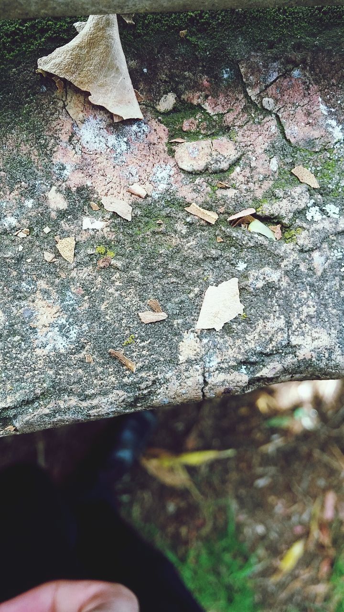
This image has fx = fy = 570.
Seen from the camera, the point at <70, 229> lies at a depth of 51 centimeters.
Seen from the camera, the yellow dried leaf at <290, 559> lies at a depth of 81 centimeters.
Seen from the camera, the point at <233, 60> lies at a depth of 54 centimeters.
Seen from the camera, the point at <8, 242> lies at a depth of 51 centimeters.
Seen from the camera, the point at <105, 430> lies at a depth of 90 centimeters.
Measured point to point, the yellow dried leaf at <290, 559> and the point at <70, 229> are 59 centimeters apart.
